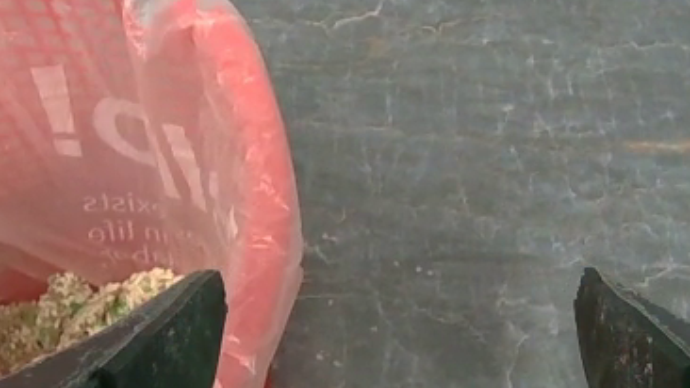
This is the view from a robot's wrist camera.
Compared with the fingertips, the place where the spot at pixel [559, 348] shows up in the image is lower.
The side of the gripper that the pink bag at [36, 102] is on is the left.
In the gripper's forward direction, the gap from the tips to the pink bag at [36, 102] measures 14.6cm.
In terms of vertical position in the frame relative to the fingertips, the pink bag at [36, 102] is further up.
